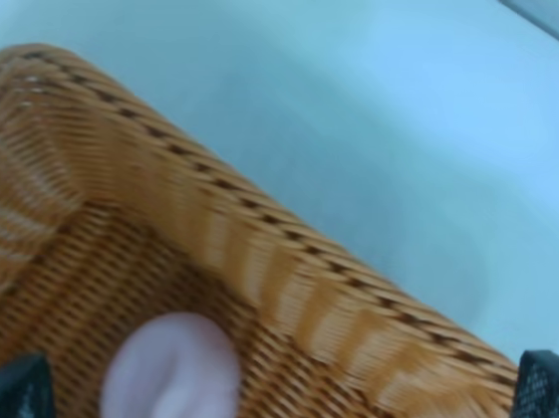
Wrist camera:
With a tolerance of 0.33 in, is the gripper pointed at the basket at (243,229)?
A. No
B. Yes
A.
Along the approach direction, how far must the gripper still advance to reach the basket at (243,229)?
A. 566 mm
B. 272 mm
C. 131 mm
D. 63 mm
C.
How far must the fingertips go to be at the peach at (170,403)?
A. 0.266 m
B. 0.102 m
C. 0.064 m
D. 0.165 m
D.
